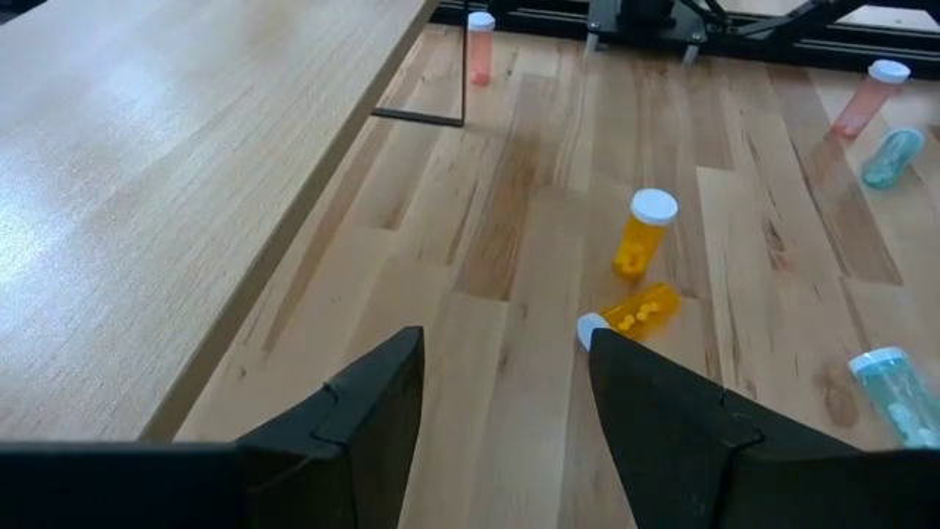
**Question:** After swapping the positions of the orange bottle seen at 654,206 and the pink bottle seen at 889,72 in an editor, which side of the pink bottle seen at 889,72 is the orange bottle seen at 654,206 on, right or left?
**Answer:** right

**Question:** Suppose the pink bottle seen at 889,72 gets packed so it sits right over the orange bottle seen at 654,206. In the photo, does the pink bottle seen at 889,72 move left or right?
**Answer:** left

